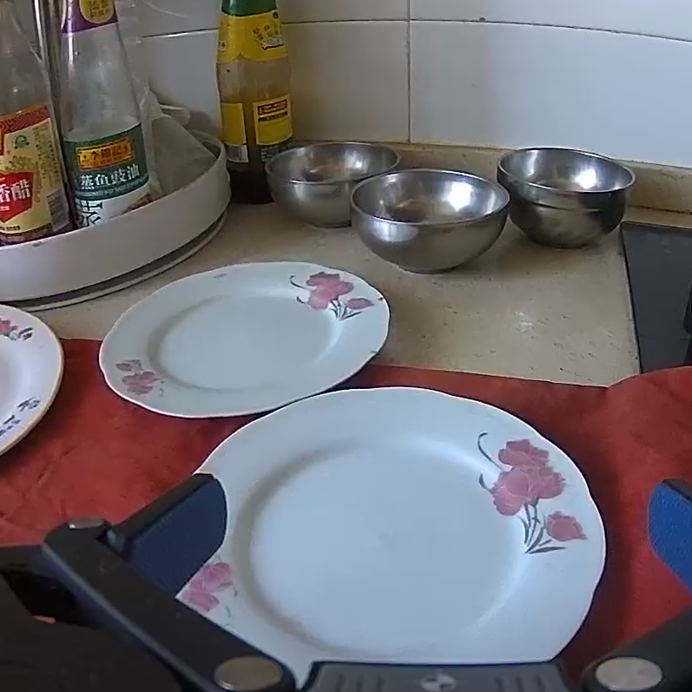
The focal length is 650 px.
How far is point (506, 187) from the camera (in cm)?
49.5
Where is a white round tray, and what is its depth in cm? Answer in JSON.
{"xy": [52, 267], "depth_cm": 41.3}
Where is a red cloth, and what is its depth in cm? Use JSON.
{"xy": [101, 456], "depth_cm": 29.8}
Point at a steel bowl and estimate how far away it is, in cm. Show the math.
Location: (569, 197)
Edges: (505, 189), (625, 208)
Size in the image = √((625 - 505)² + (208 - 189)²) = 121 px
Physical size ≈ 9.4 cm
Distance from the camera = focal length × physical size / size in the image = 650 × 9.4 / 121 = 50.5 cm
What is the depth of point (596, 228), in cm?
48.7
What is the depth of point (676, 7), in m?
0.508
